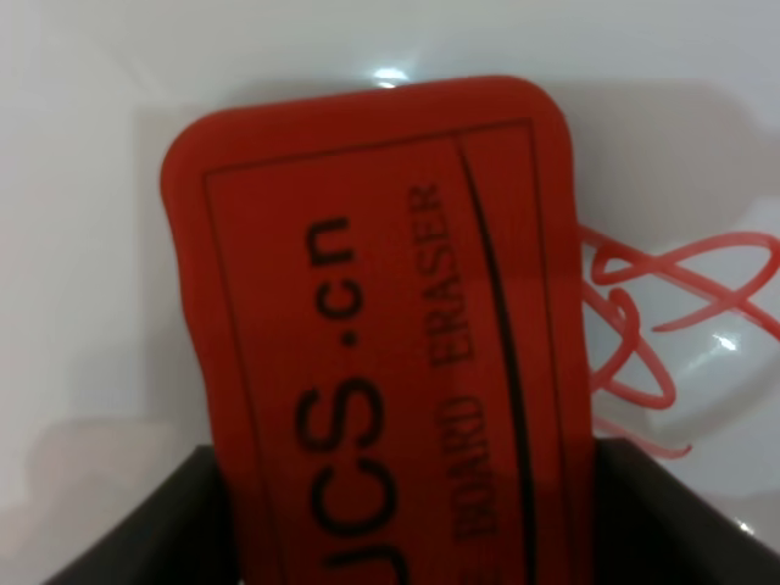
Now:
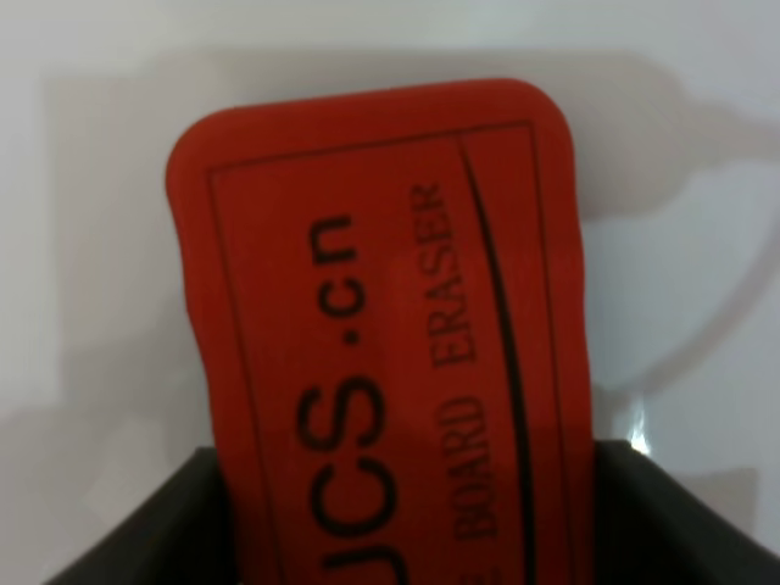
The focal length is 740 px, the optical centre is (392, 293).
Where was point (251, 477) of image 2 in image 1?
moved
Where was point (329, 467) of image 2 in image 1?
moved
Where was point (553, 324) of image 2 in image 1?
moved
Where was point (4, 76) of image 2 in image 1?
out of view
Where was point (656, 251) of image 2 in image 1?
hidden
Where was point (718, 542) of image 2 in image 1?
on the gripper
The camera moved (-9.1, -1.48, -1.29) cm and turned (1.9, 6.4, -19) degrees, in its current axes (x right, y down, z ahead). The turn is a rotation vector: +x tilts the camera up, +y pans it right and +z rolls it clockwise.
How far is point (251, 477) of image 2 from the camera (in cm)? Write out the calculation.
In image 1: it moved, so can't triangulate
Depth ≈ 11.6 cm
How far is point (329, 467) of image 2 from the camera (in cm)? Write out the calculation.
In image 1: it moved, so can't triangulate
Depth ≈ 11.8 cm
